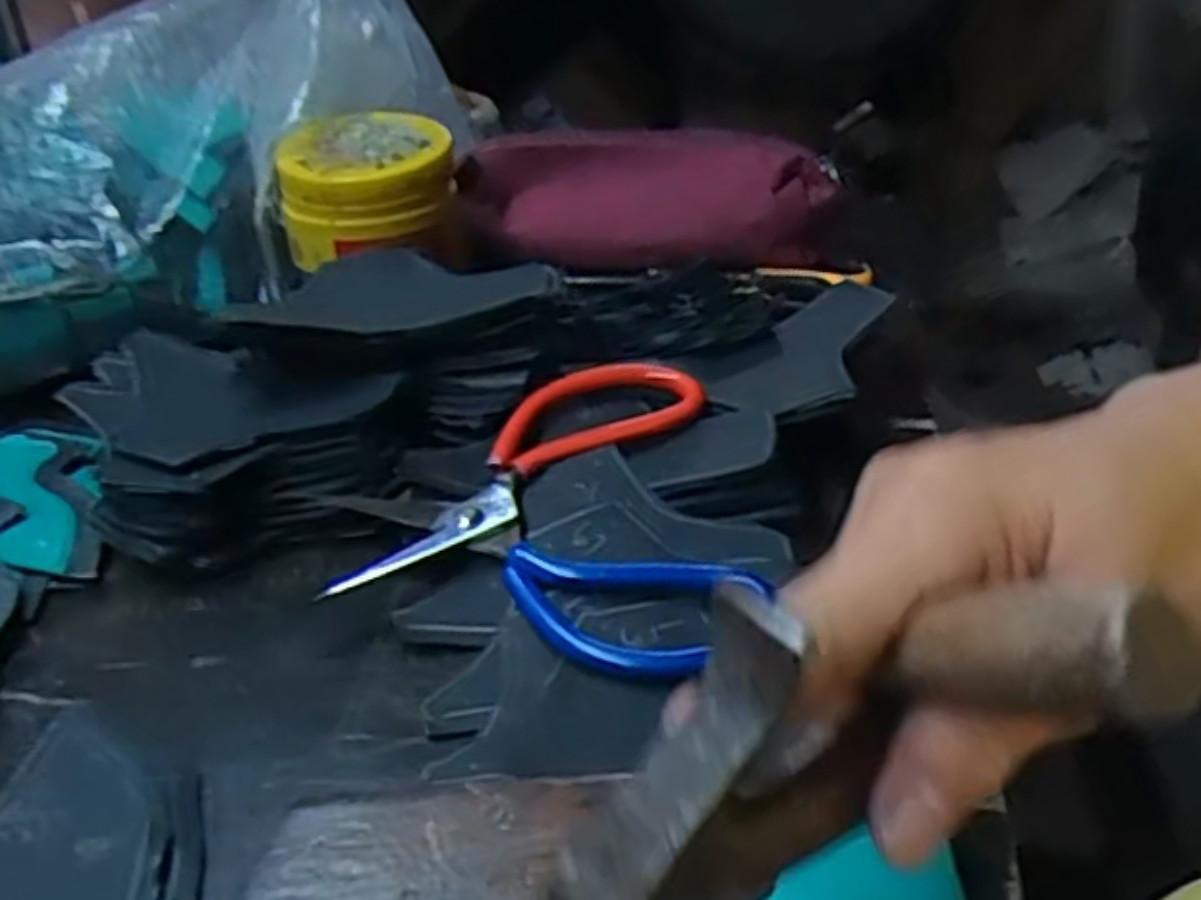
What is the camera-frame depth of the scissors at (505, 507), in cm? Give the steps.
Edge pixels: (323, 591), (772, 591)
Real span parallel to the image plane ≈ 17.0 cm
Span in pixels = 772 - 323 = 449 px
Focal length ≈ 1100 px
Distance from the camera = focal length · real span / span in pixels = 1100 · 17.0 / 449 = 41.6 cm
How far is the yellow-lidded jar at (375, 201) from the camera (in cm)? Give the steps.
Edge pixels: (278, 191), (454, 191)
Real span parallel to the image plane ≈ 9.9 cm
Span in pixels = 454 - 278 = 176 px
Distance from the camera = focal length · real span / span in pixels = 1100 · 9.9 / 176 = 61.9 cm
